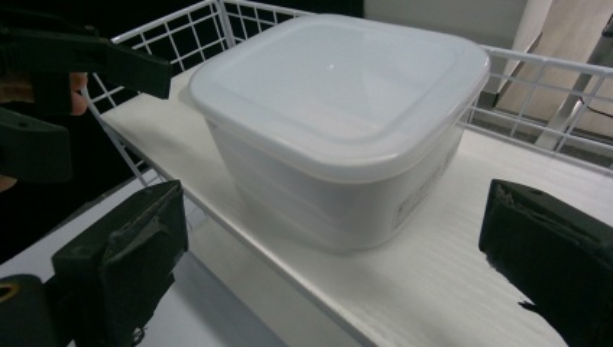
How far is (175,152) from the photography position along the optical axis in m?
0.223

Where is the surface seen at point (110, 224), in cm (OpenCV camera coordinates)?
(-4.0, 1.1, 6.4)

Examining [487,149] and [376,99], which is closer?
[376,99]

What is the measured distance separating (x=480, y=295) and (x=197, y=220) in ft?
1.231

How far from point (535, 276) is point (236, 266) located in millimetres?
332

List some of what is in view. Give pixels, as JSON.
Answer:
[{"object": "container", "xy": [340, 123]}]

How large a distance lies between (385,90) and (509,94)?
1.729 meters

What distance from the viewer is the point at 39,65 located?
0.564ft

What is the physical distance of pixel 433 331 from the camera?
0.122m

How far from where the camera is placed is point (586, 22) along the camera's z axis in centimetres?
186.3

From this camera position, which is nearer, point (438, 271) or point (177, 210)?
point (177, 210)

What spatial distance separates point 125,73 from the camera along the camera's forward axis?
0.193 meters

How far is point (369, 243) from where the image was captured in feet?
0.474

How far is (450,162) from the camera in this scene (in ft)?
0.589

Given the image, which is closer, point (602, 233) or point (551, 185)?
point (602, 233)

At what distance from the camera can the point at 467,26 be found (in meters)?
1.394

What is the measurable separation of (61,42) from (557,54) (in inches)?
85.85

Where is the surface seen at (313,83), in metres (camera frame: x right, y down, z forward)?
(0.003, -0.043, 0.149)
